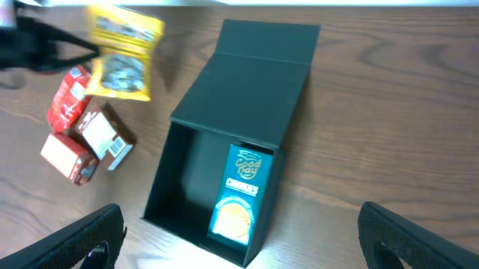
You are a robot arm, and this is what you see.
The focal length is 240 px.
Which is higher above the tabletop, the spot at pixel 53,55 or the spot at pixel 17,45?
spot at pixel 17,45
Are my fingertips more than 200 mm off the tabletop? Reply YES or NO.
YES
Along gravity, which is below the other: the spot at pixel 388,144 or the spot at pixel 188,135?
spot at pixel 388,144
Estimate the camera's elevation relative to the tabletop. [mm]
432
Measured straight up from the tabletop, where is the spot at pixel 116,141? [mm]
28
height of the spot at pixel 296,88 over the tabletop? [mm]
30
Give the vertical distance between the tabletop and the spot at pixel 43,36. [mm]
230
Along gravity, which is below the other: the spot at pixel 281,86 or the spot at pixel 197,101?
spot at pixel 281,86
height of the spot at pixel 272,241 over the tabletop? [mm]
0
